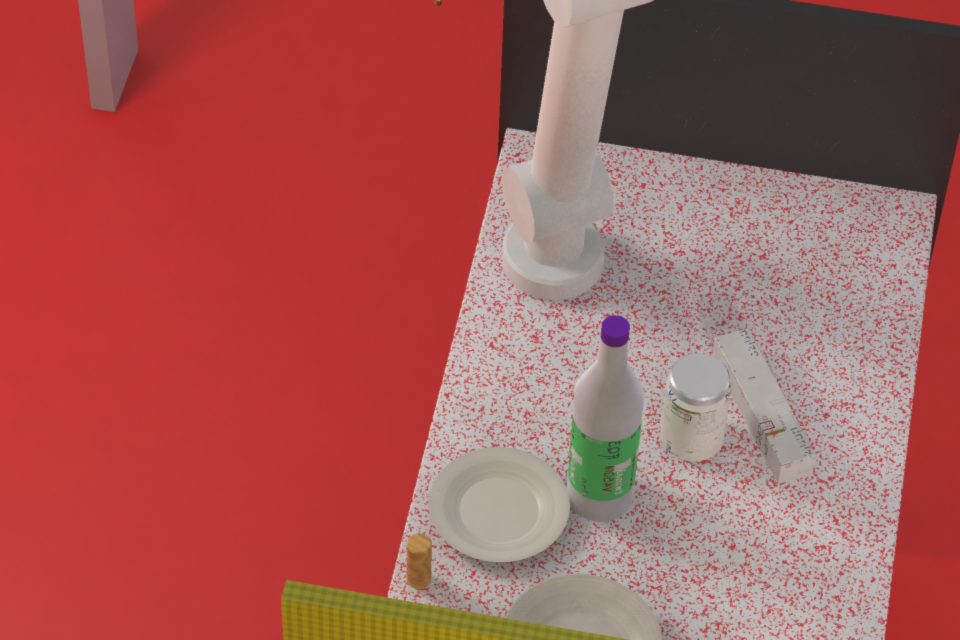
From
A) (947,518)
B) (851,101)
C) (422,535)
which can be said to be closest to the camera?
(422,535)

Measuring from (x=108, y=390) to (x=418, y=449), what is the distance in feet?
1.569

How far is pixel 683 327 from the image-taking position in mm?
3336

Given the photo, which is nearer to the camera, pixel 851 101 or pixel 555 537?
pixel 555 537

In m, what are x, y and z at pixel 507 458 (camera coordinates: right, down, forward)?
(0.031, 0.157, 3.193)

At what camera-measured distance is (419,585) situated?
3.085 m

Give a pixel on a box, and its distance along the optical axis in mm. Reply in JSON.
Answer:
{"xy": [764, 407], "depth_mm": 3216}

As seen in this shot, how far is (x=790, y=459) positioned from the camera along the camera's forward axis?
124.80 inches

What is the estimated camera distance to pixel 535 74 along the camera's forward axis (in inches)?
135.90

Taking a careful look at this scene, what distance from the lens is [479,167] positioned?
4531mm

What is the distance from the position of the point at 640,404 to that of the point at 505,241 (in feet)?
1.371

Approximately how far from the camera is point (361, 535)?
4.070 m

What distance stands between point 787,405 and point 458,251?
127.6 cm

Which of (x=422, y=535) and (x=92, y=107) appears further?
(x=92, y=107)

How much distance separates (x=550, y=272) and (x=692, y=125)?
286 millimetres

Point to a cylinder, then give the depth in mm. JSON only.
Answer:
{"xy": [419, 560], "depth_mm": 3048}

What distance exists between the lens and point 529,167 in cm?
326.1

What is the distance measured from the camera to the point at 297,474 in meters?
4.137

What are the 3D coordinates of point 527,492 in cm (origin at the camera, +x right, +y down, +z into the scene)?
(5.4, 19.5, 317.4)
